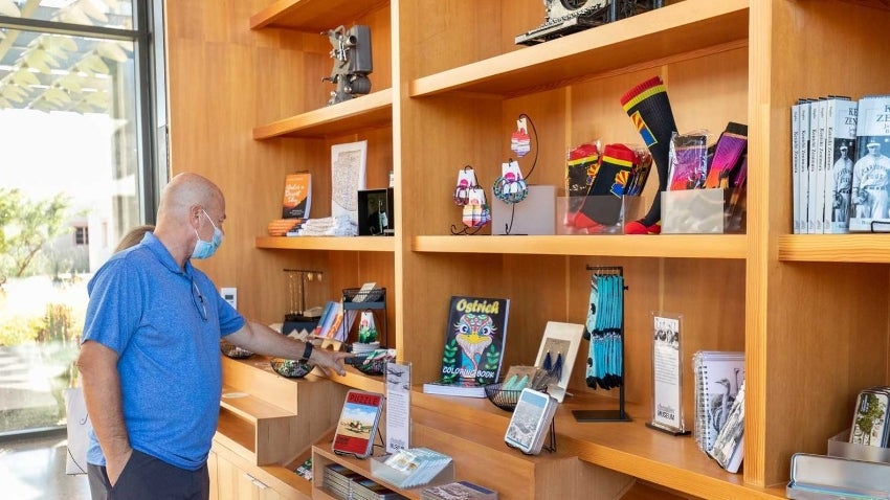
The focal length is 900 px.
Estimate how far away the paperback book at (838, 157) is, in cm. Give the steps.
Edges: (842, 97), (836, 233)
True span ≈ 27.9 cm
Span in pixels = √((842 - 836)² + (233 - 97)²) = 136 px
Distance from the camera = focal length · true span / span in pixels = 900 · 27.9 / 136 = 184.6 cm
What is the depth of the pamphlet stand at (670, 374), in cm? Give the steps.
Edges: (662, 314), (668, 432)
True span ≈ 31.6 cm
Span in pixels = √((668 - 662)² + (432 - 314)²) = 118 px
Distance from the camera = focal length · true span / span in pixels = 900 · 31.6 / 118 = 241.0 cm
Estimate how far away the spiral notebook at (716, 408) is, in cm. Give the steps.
Edges: (708, 351), (708, 453)
True span ≈ 25.0 cm
Span in pixels = 453 - 351 = 102 px
Distance from the camera = focal length · true span / span in pixels = 900 · 25.0 / 102 = 220.6 cm
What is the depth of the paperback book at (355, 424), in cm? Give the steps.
Edges: (364, 391), (350, 456)
True span ≈ 22.2 cm
Span in pixels = √((364 - 350)² + (456 - 391)²) = 66 px
Distance from the camera = focal length · true span / span in pixels = 900 · 22.2 / 66 = 302.7 cm
